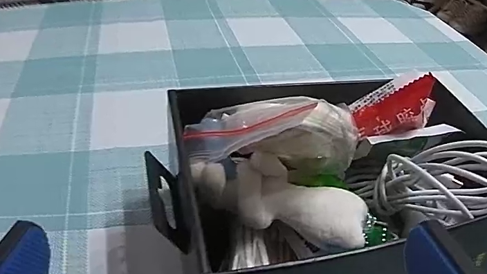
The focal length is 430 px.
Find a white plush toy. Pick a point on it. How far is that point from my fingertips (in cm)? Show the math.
Where the fingertips would meet: pixel (228, 211), depth ~ 13.1 cm
White plush toy: pixel (328, 216), depth ~ 18.8 cm
Forward = object depth - fingertip depth = 18.8 - 13.1 = 5.7 cm
Right of the fingertips ~ 4.6 cm
Down from the fingertips ~ 1.9 cm
Distance = sqrt(forward**2 + right**2 + down**2) = sqrt(5.7**2 + 4.6**2 + 1.9**2) = 7.6 cm
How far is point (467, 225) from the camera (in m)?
0.154
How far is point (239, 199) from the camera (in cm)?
19.5
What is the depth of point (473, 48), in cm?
49.8
